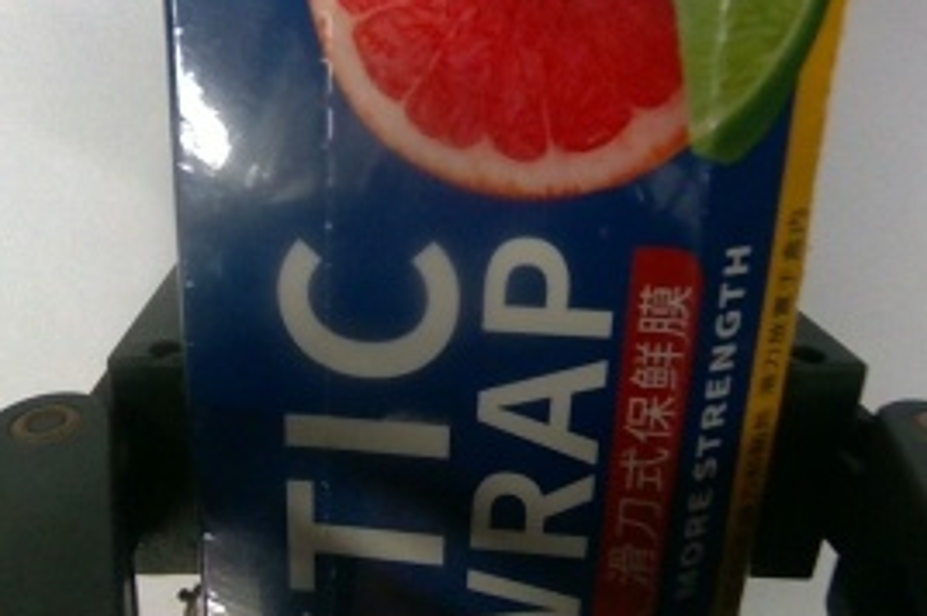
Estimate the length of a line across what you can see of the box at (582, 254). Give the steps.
True span ~ 4.5 cm
Edges: (181, 254), (800, 254)
Apparent span = 800 - 181 = 619 px
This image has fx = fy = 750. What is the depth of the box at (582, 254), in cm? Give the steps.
Depth = focal length * true span / apparent span = 750 * 4.5 / 619 = 5.5 cm
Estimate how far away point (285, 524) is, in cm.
6.1
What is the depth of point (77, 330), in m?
0.124
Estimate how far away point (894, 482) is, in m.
0.064
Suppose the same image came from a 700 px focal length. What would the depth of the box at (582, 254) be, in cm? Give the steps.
Depth = focal length * true span / apparent span = 700 * 4.5 / 619 = 5.1 cm
